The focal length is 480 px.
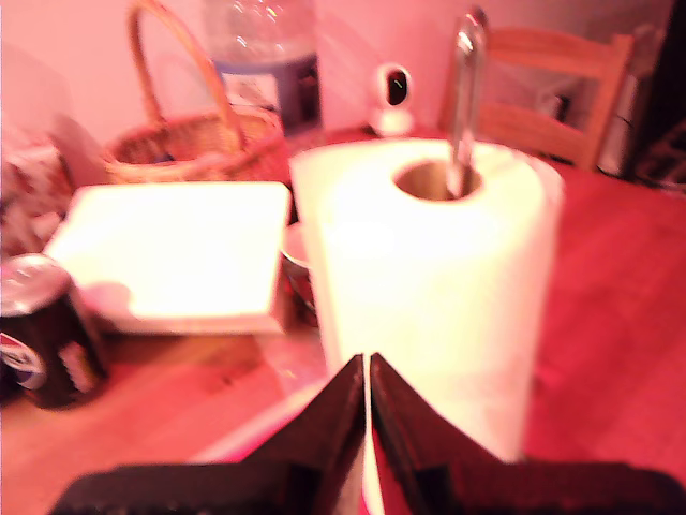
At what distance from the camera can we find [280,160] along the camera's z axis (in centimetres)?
58.4

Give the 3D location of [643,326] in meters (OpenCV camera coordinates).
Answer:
(0.269, 0.058, 0.447)

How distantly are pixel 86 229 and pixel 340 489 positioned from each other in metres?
0.460

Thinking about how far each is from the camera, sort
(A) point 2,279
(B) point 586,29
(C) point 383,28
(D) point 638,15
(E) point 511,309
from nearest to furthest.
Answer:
(E) point 511,309, (A) point 2,279, (C) point 383,28, (B) point 586,29, (D) point 638,15

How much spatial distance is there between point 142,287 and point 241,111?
31.3 centimetres

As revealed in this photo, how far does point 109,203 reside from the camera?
19.15 inches

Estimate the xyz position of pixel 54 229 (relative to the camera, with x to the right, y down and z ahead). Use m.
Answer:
(-0.297, -0.034, 0.489)

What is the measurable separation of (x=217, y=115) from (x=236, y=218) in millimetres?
249

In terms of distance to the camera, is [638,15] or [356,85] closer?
[356,85]

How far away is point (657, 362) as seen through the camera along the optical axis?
0.411 m

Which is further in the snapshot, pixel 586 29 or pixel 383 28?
pixel 586 29

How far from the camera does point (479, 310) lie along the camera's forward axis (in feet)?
0.641

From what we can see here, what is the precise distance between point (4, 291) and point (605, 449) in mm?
438

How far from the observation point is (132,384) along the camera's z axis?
41.4 cm

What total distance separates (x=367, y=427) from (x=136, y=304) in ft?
1.135

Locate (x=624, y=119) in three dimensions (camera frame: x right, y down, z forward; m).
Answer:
(0.820, -0.430, 1.458)

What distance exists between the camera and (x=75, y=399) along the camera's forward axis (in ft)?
1.275

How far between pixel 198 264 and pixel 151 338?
0.296 ft

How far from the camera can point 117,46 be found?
24.67 inches

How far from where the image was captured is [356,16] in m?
0.827

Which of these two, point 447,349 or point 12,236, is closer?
point 447,349

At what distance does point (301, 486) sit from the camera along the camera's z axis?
6.3 cm

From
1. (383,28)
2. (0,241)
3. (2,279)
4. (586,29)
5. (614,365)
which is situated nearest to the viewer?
(2,279)
